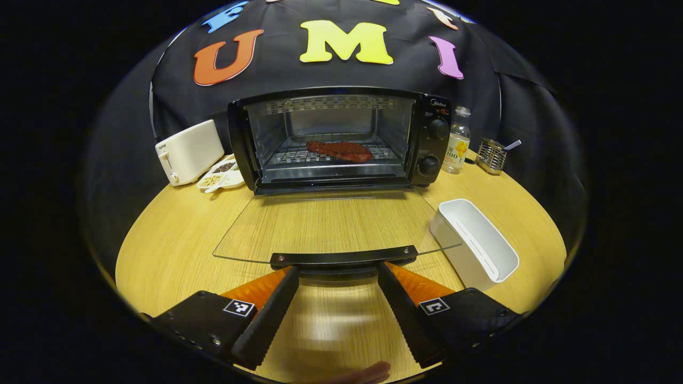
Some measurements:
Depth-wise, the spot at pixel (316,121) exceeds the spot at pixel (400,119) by 16.5 centimeters.
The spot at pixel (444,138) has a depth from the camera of 21.7 centimeters.
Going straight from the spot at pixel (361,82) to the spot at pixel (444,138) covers 46.6 centimeters.
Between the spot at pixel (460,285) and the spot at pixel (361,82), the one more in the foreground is the spot at pixel (460,285).
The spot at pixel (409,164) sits 26.1 centimeters from the camera.
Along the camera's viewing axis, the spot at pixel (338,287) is 15.6 centimeters out.
